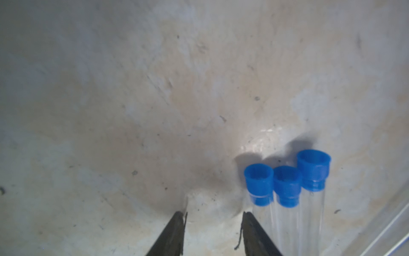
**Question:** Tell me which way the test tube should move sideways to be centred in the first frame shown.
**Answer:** Left

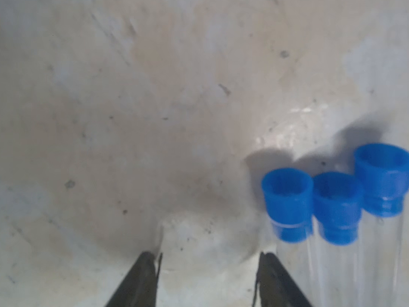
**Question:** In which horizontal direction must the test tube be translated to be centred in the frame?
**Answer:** Left

